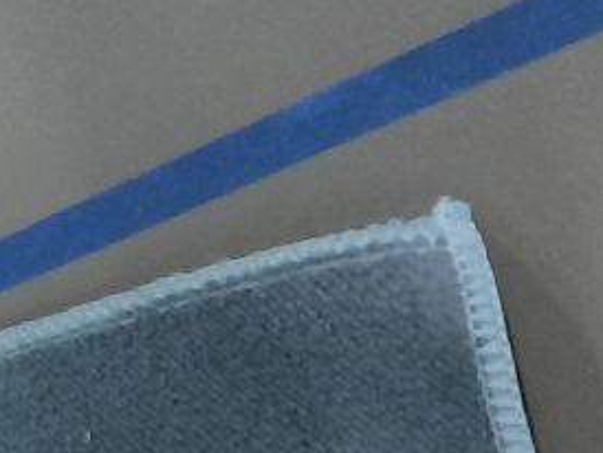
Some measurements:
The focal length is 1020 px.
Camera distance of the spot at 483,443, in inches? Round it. approx. 6 in
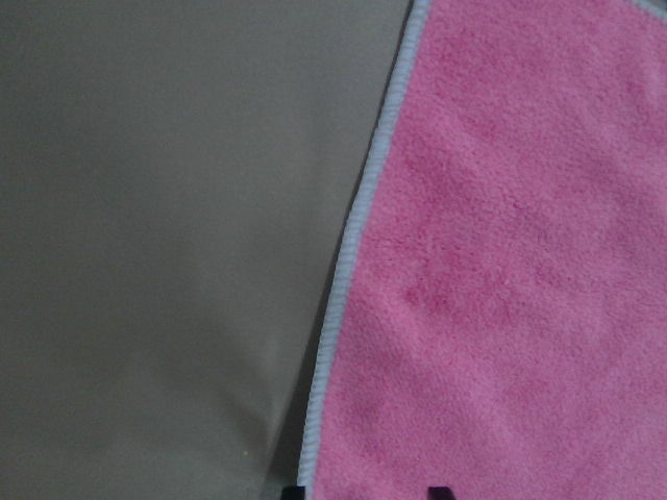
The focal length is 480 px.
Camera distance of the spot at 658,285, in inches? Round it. approx. 8 in
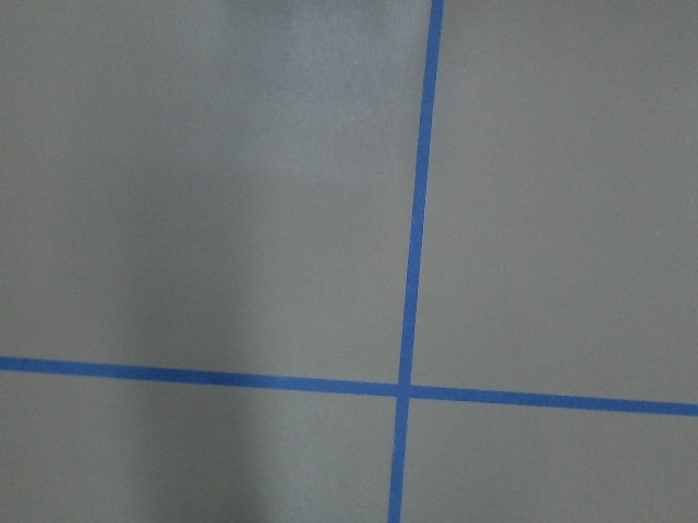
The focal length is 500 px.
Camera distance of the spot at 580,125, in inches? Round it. approx. 16 in
